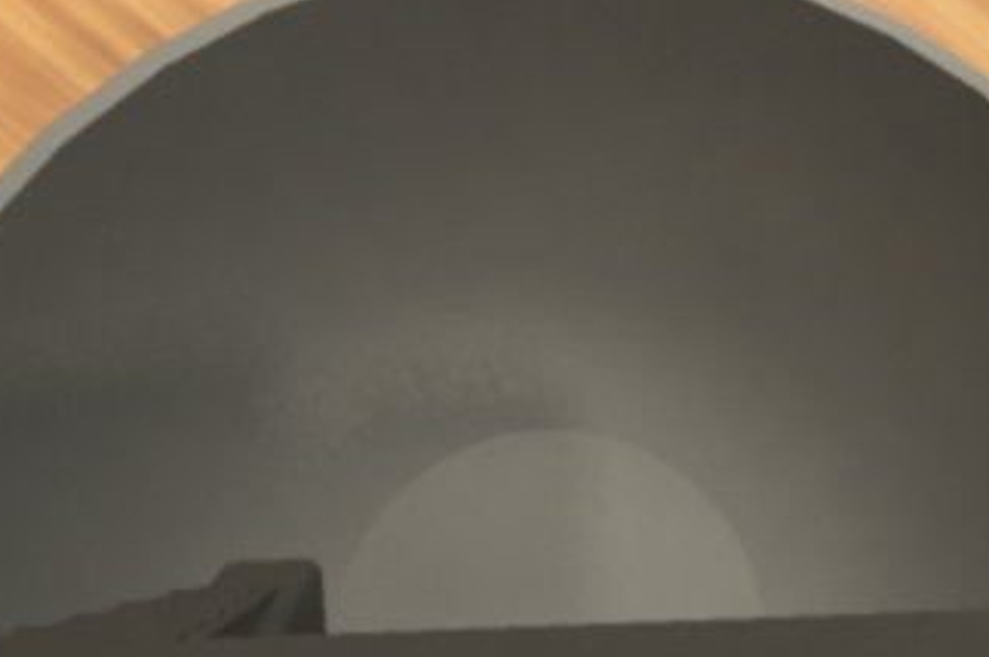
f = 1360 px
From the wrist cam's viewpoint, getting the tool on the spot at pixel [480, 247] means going up.
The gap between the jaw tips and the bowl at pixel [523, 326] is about 9.8 cm.
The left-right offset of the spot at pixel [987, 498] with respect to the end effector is 5.0 cm right.
